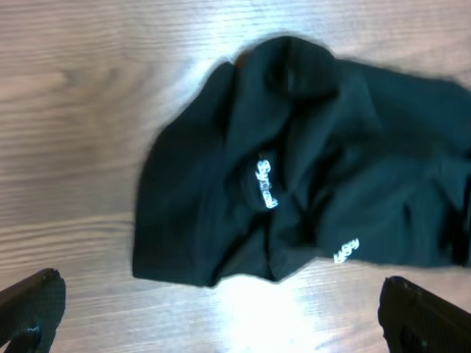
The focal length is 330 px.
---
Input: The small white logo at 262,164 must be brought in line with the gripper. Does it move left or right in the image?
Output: left
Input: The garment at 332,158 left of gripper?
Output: No.
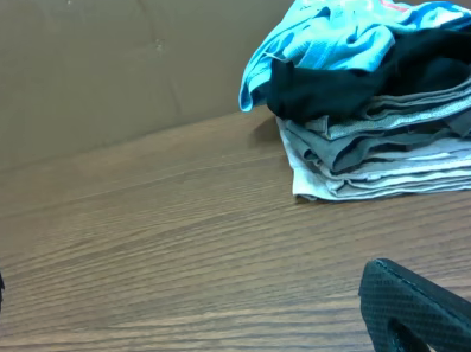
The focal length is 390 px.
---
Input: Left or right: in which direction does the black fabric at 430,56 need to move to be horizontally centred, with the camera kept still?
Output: left
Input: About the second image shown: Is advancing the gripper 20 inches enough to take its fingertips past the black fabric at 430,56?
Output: Yes.
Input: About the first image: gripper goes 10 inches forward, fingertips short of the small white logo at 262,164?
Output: No.
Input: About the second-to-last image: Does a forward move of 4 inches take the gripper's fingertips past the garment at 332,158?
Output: No.
